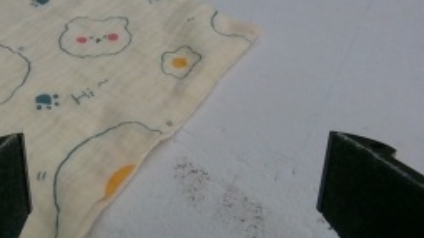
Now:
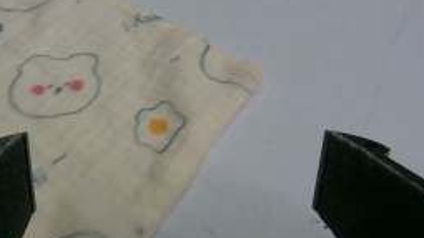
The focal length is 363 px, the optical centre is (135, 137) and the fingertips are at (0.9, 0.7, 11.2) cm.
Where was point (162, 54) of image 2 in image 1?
[180, 16]
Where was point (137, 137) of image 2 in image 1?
[163, 69]
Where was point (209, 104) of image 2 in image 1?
[219, 47]
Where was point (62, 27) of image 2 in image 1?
out of view
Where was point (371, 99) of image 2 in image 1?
[346, 51]
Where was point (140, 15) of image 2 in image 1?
out of view
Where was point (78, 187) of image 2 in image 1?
[120, 99]
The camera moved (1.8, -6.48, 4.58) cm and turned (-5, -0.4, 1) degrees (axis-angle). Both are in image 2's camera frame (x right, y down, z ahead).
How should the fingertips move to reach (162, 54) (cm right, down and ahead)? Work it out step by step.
In image 1: (180, 16)
Lens distortion: small
With the camera's turn undone = (180, 16) rotated by (5, 0.4, -1) degrees = (182, -21)
Parallax in y = -21 - 54 = -75 px
Pixels from centre = -21 - 137 = -158 px
Depth = (focal length * move down - pixels from centre * move ahead) / parallax = (363 * (-6.48) - (-158) * 4.58) / (-75) = (-2352.24 - (-723.64)) / (-75) = -1628.6 / (-75) = 21.7 cm
Right of the camera = (x - centre x) * depth / focal length = (162 - 135) * 21.7 / 363 = 1.6 cm
Down from the camera = (y - centre y) * depth / focal length = (54 - 137) * 21.7 / 363 = -5.0 cm
From the fingertips = (right, down, depth) - fingertips = (1.6, -5.0, 21.7) - (0.9, 0.7, 11.2) = (0.7, -5.7, 10.5) cm
Is that point where the fingertips would close? no
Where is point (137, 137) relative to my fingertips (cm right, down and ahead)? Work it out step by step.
In image 1: (163, 69)
Lens distortion: small
With the camera's turn undone = (163, 69) rotated by (5, 0.4, -1) degrees = (165, 35)
Parallax in y = 35 - 137 = -102 px
Pixels from centre = 35 - 137 = -102 px
Depth = (focal length * move down - pixels from centre * move ahead) / parallax = (363 * (-6.48) - (-102) * 4.58) / (-102) = (-2352.24 - (-467.16)) / (-102) = -1885.08 / (-102) = 18.5 cm
Right of the camera = (x - centre x) * depth / focal length = (137 - 135) * 18.5 / 363 = 0.1 cm
Down from the camera = (y - centre y) * depth / focal length = (137 - 137) * 18.5 / 363 = 0.0 cm
From the fingertips = (right, down, depth) - fingertips = (0.1, 0.0, 18.5) - (0.9, 0.7, 11.2) = (-0.8, -0.7, 7.3) cm
Is that point where the fingertips would close? no
